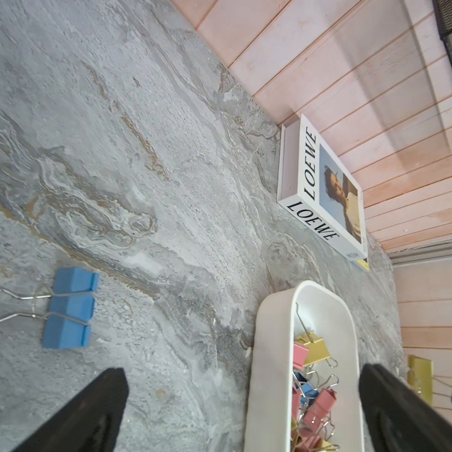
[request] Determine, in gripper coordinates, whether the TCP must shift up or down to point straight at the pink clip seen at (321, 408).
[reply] down
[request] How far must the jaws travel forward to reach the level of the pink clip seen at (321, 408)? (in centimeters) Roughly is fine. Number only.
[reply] 13
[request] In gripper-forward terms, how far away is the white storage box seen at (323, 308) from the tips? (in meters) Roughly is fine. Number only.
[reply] 0.22
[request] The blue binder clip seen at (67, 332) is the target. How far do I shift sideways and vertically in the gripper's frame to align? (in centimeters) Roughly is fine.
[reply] 12 to the left / 5 down
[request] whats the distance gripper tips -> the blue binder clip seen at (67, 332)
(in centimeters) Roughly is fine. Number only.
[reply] 14
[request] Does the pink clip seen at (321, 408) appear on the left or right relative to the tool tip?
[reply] right
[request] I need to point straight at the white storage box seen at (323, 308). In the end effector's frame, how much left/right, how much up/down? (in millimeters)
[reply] 115 to the right / 168 down
